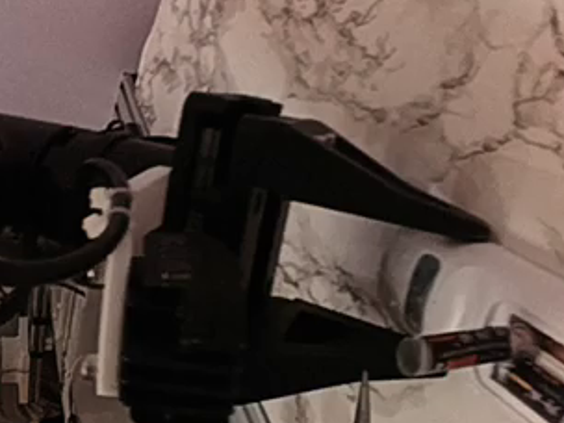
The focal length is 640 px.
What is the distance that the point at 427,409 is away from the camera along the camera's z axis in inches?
9.09

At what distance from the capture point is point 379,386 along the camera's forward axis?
0.848 ft

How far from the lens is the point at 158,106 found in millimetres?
608

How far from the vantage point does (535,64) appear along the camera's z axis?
20.2cm

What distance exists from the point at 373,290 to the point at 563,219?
0.102 m

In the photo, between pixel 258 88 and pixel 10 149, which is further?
pixel 258 88

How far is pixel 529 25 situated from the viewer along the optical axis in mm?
206

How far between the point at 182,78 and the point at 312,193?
0.379 meters

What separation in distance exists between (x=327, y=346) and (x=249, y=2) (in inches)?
11.66

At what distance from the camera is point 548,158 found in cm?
19.4

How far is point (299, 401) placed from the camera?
1.034 ft

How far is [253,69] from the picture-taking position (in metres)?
0.413

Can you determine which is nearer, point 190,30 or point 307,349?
point 307,349

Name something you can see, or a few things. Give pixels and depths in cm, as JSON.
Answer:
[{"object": "tipped battery", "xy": [462, 347], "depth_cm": 17.8}]

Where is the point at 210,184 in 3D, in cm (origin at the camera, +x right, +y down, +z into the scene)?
(-2.2, -0.8, 19.8)

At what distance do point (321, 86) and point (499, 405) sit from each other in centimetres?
19.1

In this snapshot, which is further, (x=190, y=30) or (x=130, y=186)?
(x=190, y=30)

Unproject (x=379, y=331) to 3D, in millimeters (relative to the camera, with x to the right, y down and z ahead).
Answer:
(34, 42, 219)
